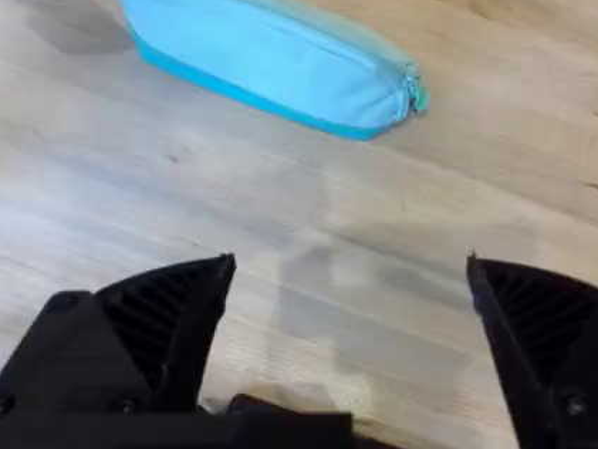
**What depth does the camera see the spot at 110,273 at?**
46.0 cm

**How far are the spot at 110,273 and the spot at 580,110 from each other?**
43.4 cm

**Need to know if the spot at 131,66 is further from the camera than the spot at 314,17. Yes or no?**
yes

**What distance separates the spot at 131,66 from the spot at 314,17?**
17.8 cm

